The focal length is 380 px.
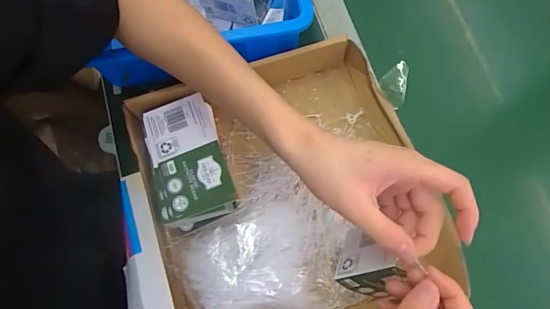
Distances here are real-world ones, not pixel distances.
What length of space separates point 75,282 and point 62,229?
82mm

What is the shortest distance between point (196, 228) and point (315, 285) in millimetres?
144

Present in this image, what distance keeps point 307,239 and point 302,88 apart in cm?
18.7

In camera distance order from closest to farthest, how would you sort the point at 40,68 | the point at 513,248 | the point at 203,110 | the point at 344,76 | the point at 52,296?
1. the point at 40,68
2. the point at 203,110
3. the point at 344,76
4. the point at 52,296
5. the point at 513,248

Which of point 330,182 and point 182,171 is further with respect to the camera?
point 182,171

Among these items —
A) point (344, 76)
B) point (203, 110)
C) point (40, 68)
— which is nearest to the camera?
point (40, 68)

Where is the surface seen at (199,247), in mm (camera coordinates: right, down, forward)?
(-82, 101, 410)

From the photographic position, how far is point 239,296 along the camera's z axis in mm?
385

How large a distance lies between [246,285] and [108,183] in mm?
339

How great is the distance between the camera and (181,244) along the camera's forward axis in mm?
423

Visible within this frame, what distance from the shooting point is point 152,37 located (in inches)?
13.76

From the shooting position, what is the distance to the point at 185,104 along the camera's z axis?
43.2 centimetres

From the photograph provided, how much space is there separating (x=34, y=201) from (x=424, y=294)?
21.86 inches

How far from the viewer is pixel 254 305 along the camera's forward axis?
387 mm

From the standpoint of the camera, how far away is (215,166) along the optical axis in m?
0.41

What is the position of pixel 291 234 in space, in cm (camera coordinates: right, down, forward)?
(1.8, 8.7, 41.0)

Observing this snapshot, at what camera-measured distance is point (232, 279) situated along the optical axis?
1.235 ft

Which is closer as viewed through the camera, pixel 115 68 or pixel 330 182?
pixel 330 182

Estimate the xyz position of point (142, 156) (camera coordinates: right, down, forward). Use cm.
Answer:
(-14.7, 0.3, 41.9)

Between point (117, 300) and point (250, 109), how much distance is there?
42.7 cm

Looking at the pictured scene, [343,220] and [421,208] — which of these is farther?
[343,220]

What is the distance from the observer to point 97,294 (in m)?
0.57

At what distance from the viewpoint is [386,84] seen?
0.48 meters
